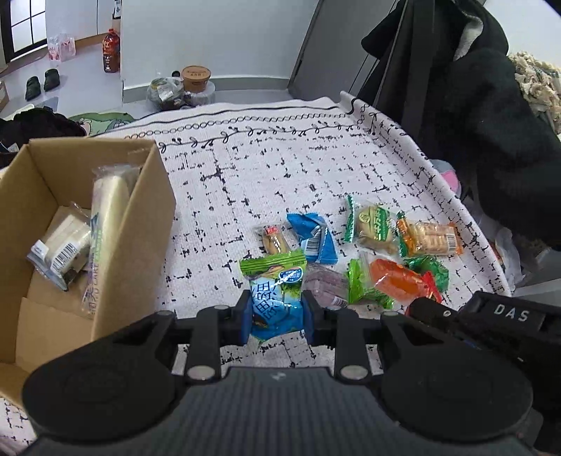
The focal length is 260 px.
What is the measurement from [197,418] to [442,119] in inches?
17.91

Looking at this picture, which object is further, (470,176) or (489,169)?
(470,176)

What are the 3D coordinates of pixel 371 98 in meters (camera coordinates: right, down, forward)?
(0.220, -0.325, 0.533)

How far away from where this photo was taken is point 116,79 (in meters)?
1.061

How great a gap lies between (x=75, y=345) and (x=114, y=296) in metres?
0.113

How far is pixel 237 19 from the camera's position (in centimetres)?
88.7

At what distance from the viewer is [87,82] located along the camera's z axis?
100.7 cm

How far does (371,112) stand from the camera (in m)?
0.394

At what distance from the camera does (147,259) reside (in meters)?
0.166

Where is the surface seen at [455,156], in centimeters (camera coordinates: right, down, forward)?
(29.3, -12.9, 34.7)

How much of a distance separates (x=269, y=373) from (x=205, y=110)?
14.93 inches

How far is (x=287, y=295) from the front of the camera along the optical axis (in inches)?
5.37

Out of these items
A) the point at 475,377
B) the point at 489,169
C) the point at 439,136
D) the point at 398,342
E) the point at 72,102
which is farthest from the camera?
the point at 72,102

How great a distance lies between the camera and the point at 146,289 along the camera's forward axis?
0.164 metres

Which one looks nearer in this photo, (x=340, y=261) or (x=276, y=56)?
(x=340, y=261)

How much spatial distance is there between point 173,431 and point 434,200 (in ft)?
1.311

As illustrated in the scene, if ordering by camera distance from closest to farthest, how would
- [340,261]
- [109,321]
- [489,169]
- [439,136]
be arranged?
[109,321], [340,261], [489,169], [439,136]

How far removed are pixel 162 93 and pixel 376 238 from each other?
3.446 feet

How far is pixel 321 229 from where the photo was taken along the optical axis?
0.250 metres

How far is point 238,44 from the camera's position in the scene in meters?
1.010

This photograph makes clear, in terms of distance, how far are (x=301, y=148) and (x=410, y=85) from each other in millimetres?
208

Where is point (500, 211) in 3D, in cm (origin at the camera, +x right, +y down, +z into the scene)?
(37.0, -3.9, 31.8)
